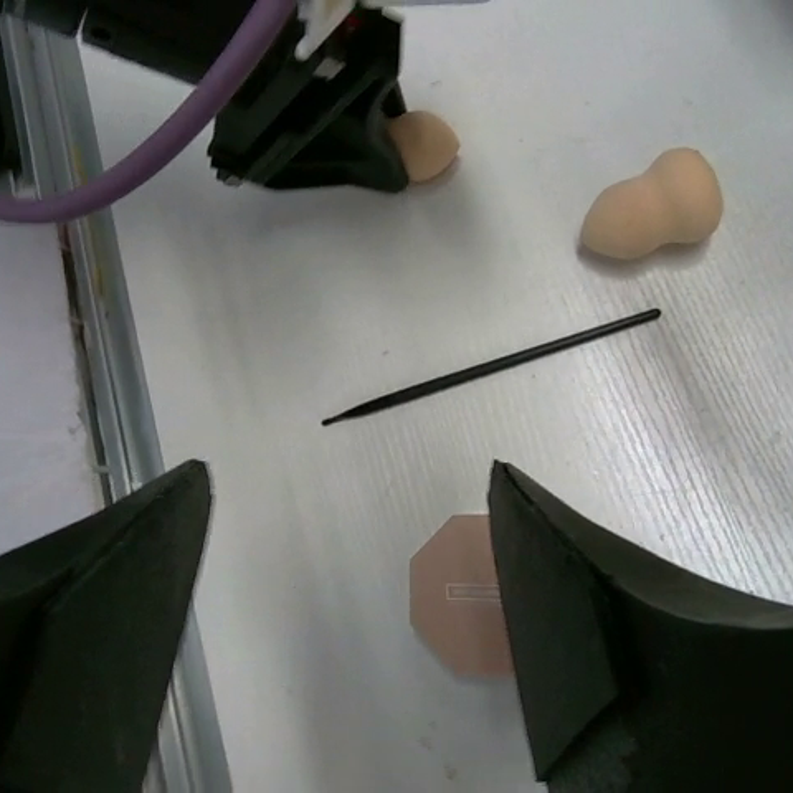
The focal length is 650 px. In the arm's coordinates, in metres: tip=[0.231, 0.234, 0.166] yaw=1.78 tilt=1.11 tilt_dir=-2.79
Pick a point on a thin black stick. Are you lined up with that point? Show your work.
Thin black stick: at (593, 334)
Where the gripper would land if it went straight down: (454, 509)
Offset right in the picture: about 0.064 m
Offset up in the picture: about 0.076 m
Picture right, in the arm's axes = (cos(yaw), sin(yaw)) = (cos(1.78), sin(1.78)) = (-0.208, 0.978)
Picture up, in the arm's axes = (-sin(yaw), cos(yaw)) = (-0.978, -0.208)
Move = offset right * picture right + offset up * picture up = 0.064 * (-0.208, 0.978) + 0.076 * (-0.978, -0.208) = (-0.088, 0.047) m
Goal = tip + move = (0.231, 0.234) + (-0.088, 0.047) = (0.143, 0.281) m
Distance to move = sqrt((-0.088)^2 + 0.047^2) = 0.100 m
Lined up (within 0.02 m)? 0.100 >= 0.02, so no
